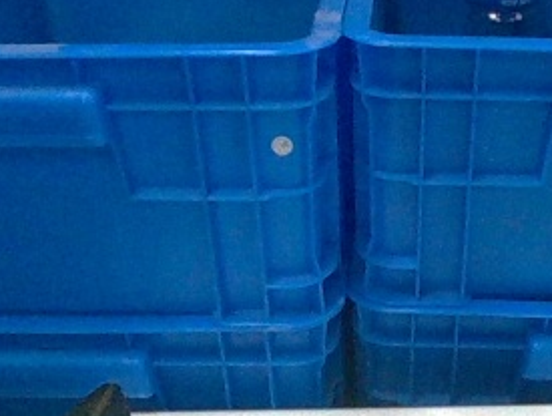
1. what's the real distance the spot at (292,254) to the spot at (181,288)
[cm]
Roughly 6.3 cm in a straight line.
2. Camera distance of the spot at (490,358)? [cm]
46.9 cm, roughly.
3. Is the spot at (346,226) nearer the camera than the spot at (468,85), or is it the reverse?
The spot at (468,85).
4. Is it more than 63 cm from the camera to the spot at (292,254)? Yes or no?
no
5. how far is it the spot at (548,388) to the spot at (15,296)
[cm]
About 31.1 cm.
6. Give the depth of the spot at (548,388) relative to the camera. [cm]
That's 47.4 cm.
